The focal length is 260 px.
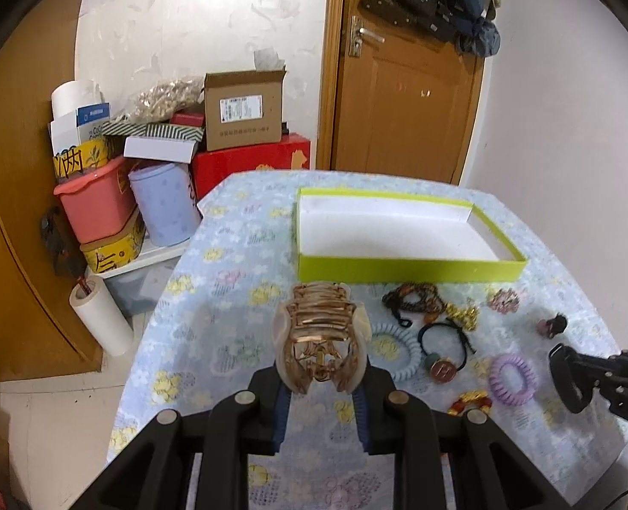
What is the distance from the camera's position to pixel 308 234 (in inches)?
12.31

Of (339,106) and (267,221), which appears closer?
(267,221)

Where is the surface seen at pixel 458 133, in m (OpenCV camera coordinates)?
(0.780, -0.687, 1.174)

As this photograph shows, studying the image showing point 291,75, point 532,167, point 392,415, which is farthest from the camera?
point 532,167

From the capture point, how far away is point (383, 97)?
0.93 m

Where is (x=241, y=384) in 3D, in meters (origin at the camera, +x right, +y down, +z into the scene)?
(-0.051, 0.088, 0.161)

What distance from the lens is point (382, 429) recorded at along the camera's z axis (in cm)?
6.0

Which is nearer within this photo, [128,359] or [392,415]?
[392,415]

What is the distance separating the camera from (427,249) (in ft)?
0.99

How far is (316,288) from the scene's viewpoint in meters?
0.12

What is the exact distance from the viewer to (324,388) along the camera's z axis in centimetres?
16.2

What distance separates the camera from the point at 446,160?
49.57 inches

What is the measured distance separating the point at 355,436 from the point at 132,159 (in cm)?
84.4

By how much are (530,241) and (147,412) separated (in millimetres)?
578

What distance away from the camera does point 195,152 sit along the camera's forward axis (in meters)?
0.72

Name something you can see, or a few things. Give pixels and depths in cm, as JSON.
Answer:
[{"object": "lime green box", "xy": [410, 270], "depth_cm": 24.0}]

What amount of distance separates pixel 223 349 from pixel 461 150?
61.18 inches

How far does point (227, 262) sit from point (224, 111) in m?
0.63
